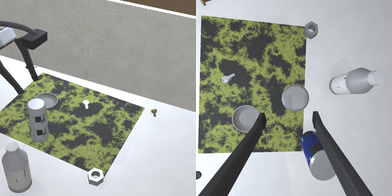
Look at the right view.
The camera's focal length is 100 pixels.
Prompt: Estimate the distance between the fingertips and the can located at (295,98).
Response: 4.9 centimetres

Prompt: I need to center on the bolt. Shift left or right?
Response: left

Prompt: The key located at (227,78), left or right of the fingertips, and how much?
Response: left by 19.3 centimetres

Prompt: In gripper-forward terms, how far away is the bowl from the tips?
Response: 11.2 centimetres

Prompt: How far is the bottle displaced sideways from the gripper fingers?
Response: right by 14.7 centimetres

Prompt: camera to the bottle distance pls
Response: 21.0 centimetres

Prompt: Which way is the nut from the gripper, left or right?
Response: right

